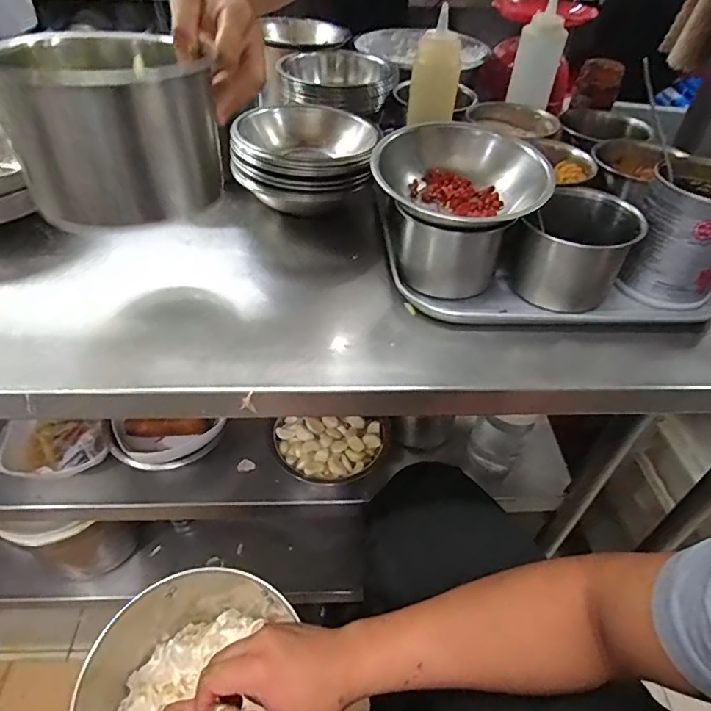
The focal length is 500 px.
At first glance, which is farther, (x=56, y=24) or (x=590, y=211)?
(x=56, y=24)

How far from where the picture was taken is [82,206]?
0.403 m

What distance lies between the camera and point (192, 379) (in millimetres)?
437

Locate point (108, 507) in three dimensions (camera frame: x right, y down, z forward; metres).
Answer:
(-0.350, 0.216, 0.710)

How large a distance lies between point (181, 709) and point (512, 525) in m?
0.397

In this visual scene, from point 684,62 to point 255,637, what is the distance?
3.037ft

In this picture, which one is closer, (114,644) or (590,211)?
(590,211)

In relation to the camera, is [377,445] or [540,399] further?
[377,445]

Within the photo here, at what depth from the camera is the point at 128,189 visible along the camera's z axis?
406 mm

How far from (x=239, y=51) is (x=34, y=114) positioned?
17.4cm

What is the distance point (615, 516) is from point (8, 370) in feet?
3.474

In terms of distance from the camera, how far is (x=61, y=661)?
999mm

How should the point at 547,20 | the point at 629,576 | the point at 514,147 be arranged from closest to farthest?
the point at 629,576 → the point at 514,147 → the point at 547,20

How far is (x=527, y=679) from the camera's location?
0.425 meters

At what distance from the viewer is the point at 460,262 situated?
0.504 m

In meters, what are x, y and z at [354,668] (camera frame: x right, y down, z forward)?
(-0.001, 0.281, 0.450)

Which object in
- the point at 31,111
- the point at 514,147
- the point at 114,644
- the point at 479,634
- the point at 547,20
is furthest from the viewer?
the point at 114,644

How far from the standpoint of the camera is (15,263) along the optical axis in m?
0.530

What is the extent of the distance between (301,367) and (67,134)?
251 mm

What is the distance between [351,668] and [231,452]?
0.380 metres

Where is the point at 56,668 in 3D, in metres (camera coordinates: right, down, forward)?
(-0.589, 0.617, 0.988)

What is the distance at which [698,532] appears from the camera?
0.798 m

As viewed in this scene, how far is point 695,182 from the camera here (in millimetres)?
515
